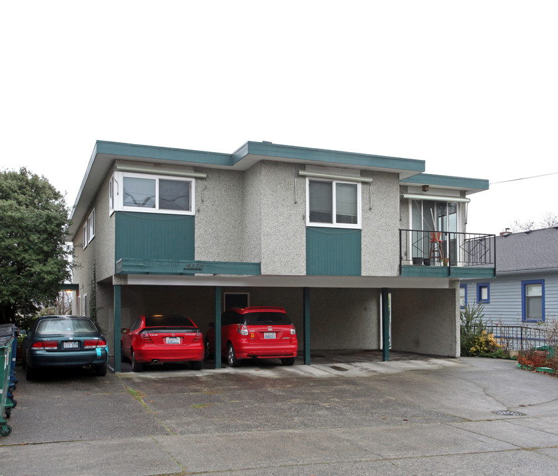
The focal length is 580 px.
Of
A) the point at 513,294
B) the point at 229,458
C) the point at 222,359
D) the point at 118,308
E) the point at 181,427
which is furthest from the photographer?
the point at 513,294

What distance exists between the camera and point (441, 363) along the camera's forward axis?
1638 centimetres

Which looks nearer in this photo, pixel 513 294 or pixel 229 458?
pixel 229 458

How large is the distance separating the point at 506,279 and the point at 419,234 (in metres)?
8.21

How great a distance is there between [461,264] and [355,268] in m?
4.98

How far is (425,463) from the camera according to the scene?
6566 mm

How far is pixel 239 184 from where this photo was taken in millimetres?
16156

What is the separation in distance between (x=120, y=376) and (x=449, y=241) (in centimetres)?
1054

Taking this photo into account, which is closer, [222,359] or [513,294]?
[222,359]

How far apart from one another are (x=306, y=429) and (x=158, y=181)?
8.70 m

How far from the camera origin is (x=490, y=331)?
2170cm

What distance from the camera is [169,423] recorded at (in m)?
8.54

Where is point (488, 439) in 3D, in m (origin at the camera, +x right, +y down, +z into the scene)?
(2.87, 2.76, 7.90)

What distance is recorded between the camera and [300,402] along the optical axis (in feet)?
34.2

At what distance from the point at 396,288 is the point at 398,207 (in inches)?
164

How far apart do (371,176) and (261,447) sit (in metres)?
10.3

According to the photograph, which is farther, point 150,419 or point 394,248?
point 394,248

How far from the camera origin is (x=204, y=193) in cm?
1568

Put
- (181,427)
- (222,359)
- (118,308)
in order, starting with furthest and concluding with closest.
(222,359) > (118,308) > (181,427)

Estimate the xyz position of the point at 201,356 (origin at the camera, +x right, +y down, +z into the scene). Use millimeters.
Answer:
(-1875, 2877, 13984)

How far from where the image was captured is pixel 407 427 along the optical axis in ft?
28.1

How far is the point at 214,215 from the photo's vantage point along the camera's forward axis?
1580 cm

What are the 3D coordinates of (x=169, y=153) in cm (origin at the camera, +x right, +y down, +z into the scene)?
(-280, -217, 1471)
